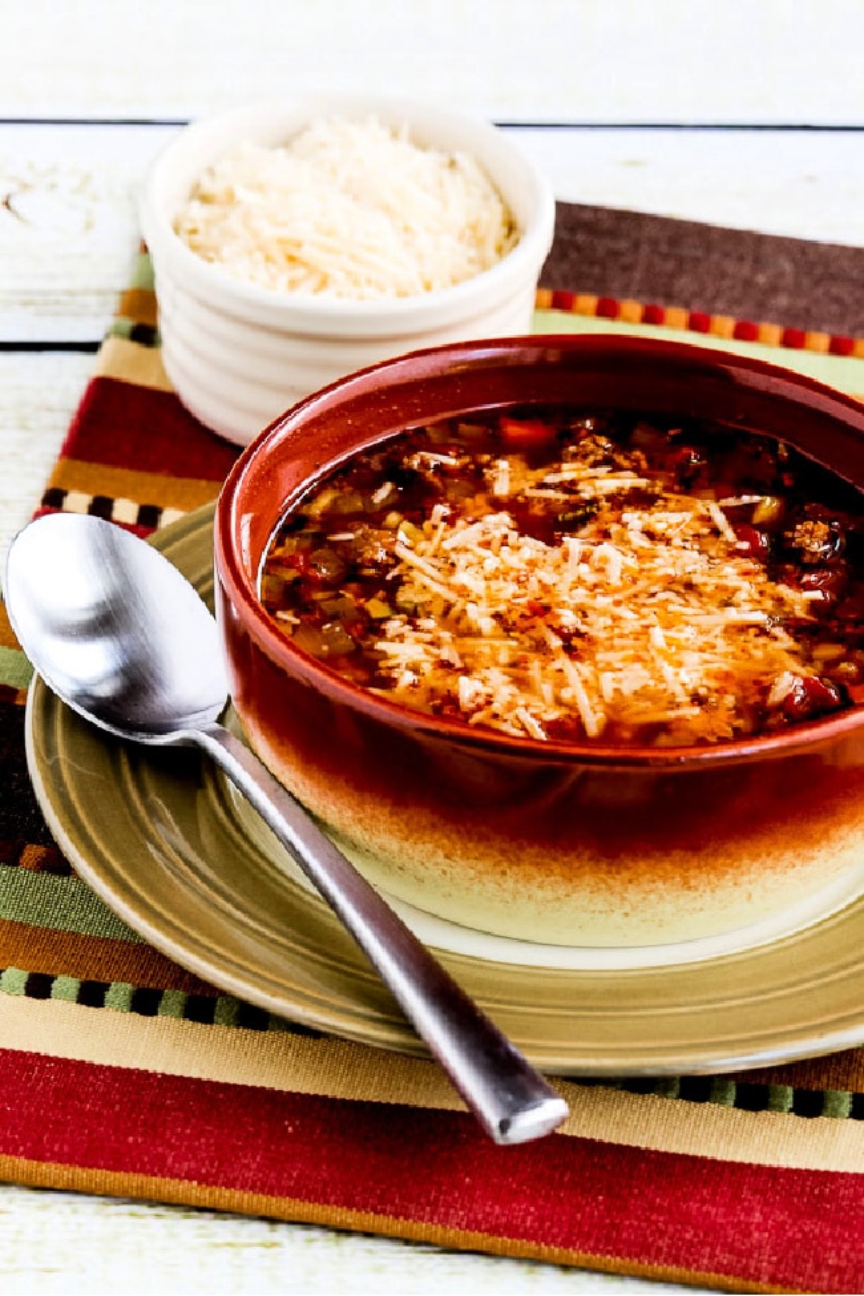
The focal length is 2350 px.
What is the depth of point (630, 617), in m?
0.414
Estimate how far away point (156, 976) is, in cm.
41.1
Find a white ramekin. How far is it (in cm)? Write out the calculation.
Position in the image: (321, 334)
Opposite edges: (161, 326), (552, 202)
Apparent size = √((552 - 161)² + (326 - 202)²) = 410 px
Actual size ≈ 9.4 cm
Distance from the camera = focal length × actual size / apparent size = 2350 × 9.4 / 410 = 53.9 cm
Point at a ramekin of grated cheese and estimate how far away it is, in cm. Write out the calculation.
Position in the image: (332, 247)
Opposite edges: (157, 295), (548, 188)
Apparent size = √((548 - 157)² + (295 - 188)²) = 405 px
Actual size ≈ 9.7 cm
Distance from the camera = focal length × actual size / apparent size = 2350 × 9.7 / 405 = 56.3 cm
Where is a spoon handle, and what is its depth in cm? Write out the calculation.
Position in the image: (403, 960)
Opposite edges: (208, 725), (542, 1131)
Apparent size = √((542 - 208)² + (1131 - 725)²) = 526 px
Actual size ≈ 8.4 cm
Distance from the camera = focal length × actual size / apparent size = 2350 × 8.4 / 526 = 37.5 cm
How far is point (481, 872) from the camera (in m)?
0.392
